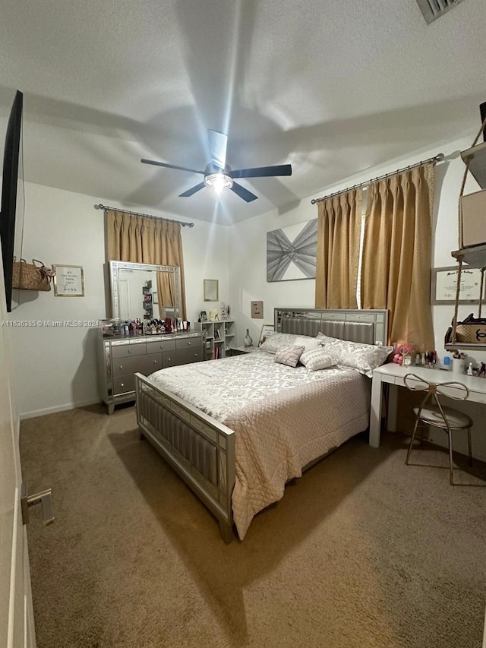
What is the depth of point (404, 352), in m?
2.715
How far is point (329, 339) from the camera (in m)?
3.153
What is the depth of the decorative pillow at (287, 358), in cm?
295.7
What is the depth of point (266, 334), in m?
4.414
